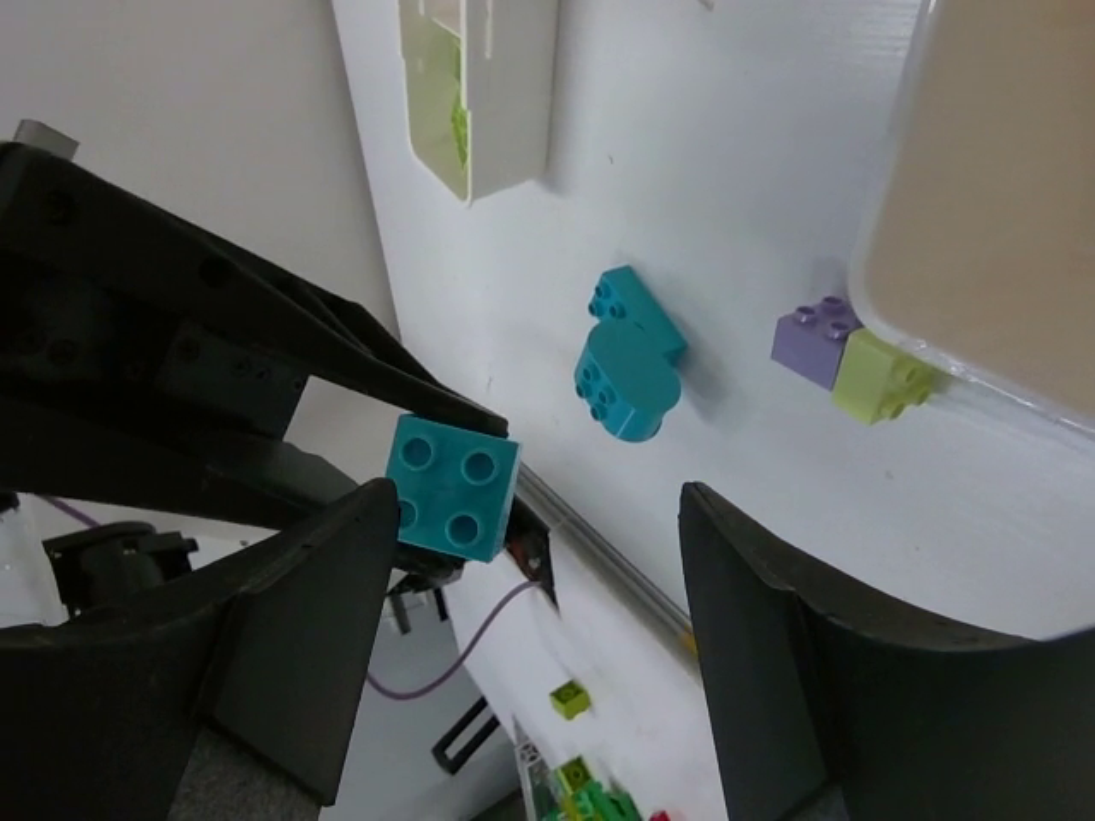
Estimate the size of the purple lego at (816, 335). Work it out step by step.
Real size ≈ 2.9 cm
Endpoints: (781, 319), (845, 349)
Size in the image = sqrt((845 - 781)^2 + (349 - 319)^2) = 71 px
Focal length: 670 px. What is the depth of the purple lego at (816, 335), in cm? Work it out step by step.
Depth = focal length * real size / size in the image = 670 * 2.9 / 71 = 27.4 cm
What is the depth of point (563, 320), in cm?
49.3
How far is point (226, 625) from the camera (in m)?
0.075
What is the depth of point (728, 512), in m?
0.119
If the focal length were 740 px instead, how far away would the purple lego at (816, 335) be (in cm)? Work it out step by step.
Depth = focal length * real size / size in the image = 740 * 2.9 / 71 = 30.2 cm
